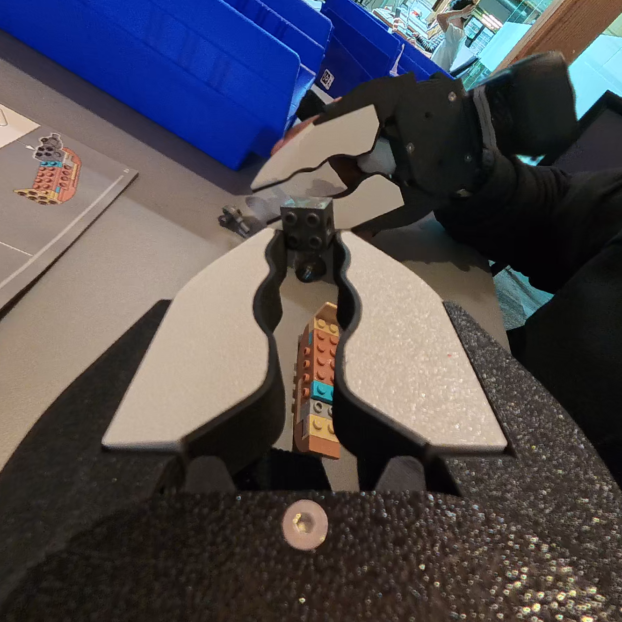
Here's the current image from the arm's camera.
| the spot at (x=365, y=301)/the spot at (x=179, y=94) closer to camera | spot at (x=365, y=301) |
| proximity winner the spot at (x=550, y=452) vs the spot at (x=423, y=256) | spot at (x=550, y=452) |
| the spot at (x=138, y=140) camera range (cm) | 25 |
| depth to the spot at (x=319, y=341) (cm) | 20 |
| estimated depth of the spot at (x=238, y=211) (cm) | 26 |
